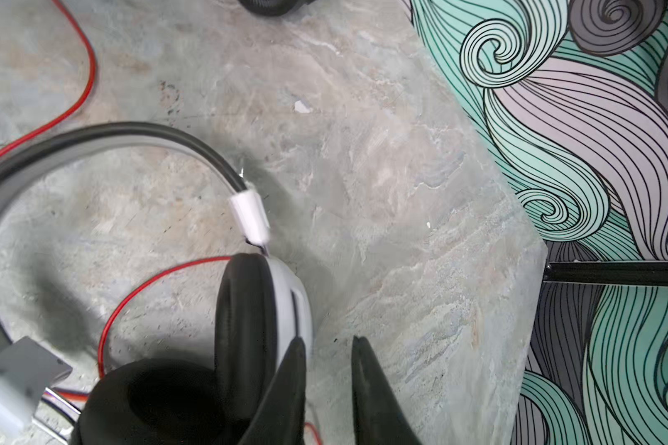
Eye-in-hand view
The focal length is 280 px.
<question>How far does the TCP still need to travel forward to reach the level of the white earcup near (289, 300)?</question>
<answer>2.7 in forward.</answer>
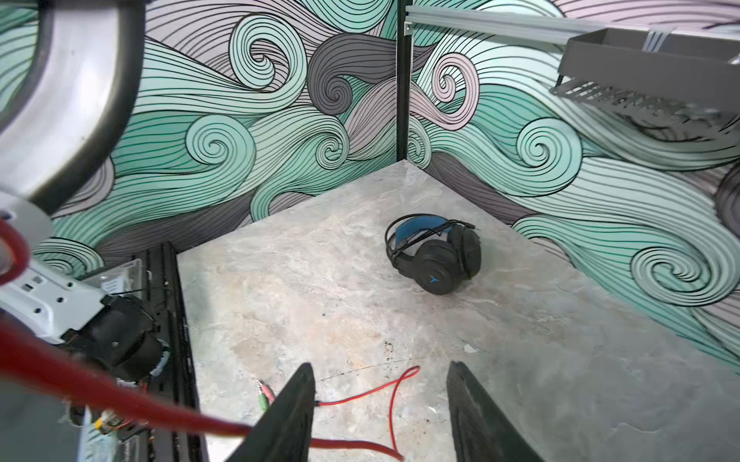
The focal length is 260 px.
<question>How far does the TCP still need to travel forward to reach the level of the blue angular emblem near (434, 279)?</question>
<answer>13.1 in forward.</answer>
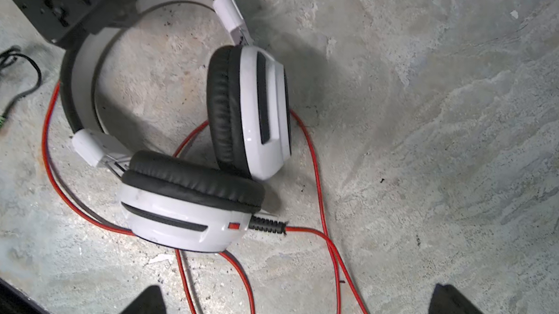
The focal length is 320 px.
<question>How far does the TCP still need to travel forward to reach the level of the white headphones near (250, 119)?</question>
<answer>5.0 in forward.</answer>
